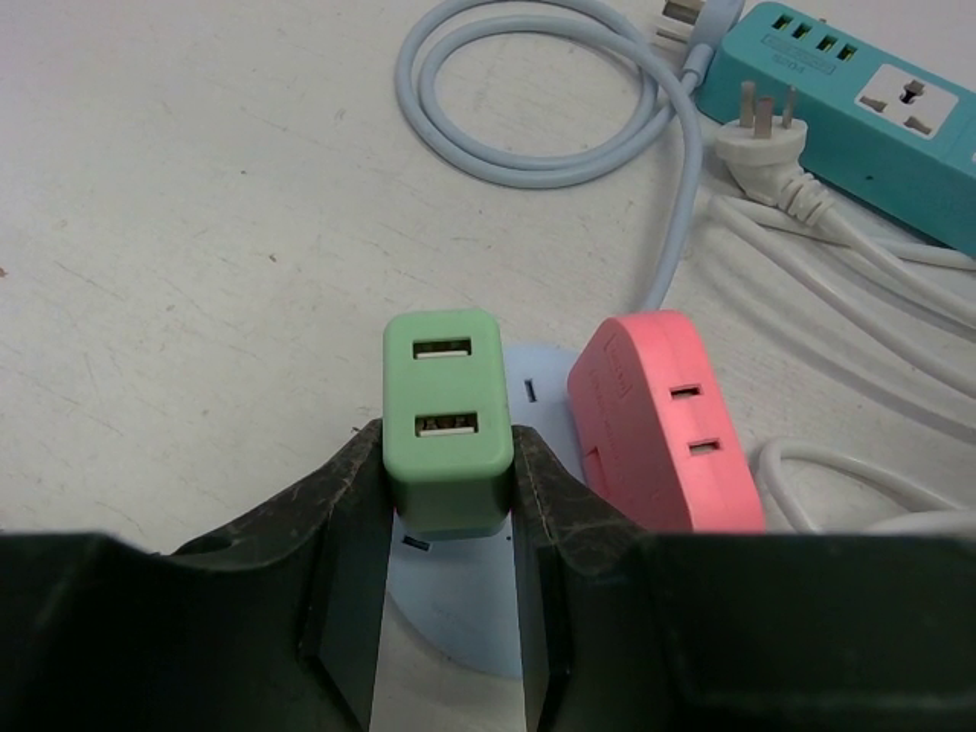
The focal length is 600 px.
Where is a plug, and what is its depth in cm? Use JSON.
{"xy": [449, 450], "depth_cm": 11.6}
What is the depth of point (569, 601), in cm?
6.1
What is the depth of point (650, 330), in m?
0.14
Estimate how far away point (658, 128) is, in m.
0.27
